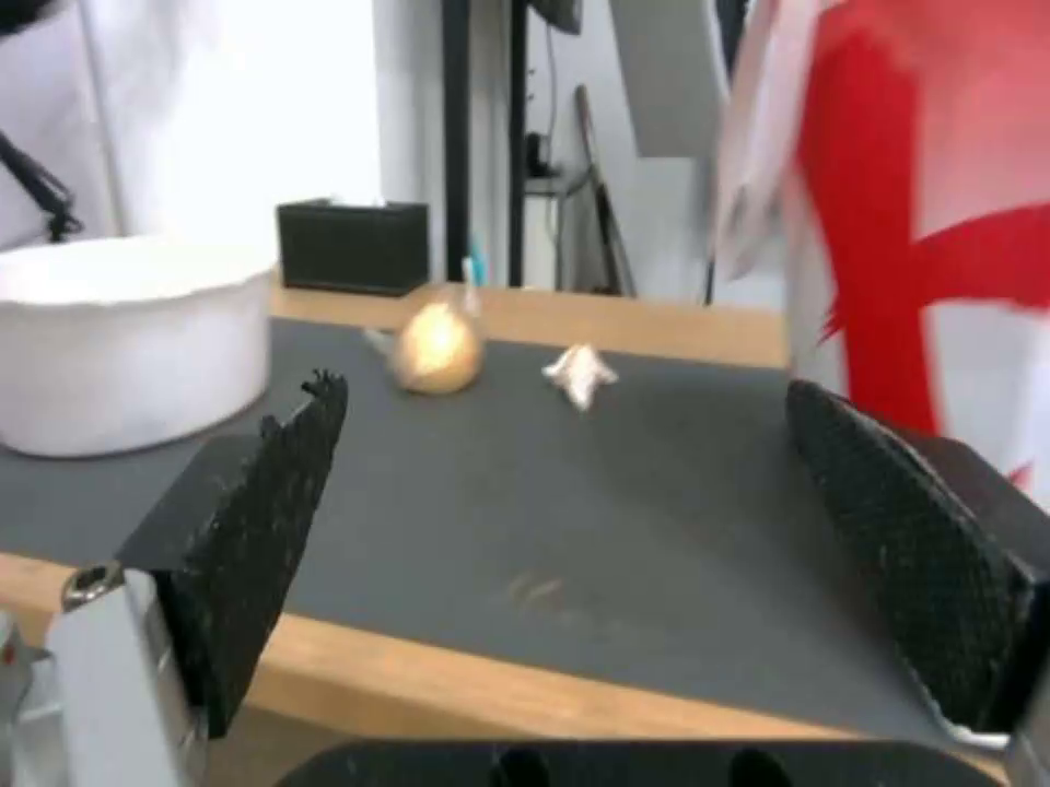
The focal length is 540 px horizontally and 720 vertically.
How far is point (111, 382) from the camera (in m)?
0.363
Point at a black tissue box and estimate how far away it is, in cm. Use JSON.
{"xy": [337, 247], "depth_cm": 79.2}
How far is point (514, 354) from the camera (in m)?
0.594
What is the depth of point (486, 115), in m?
1.457
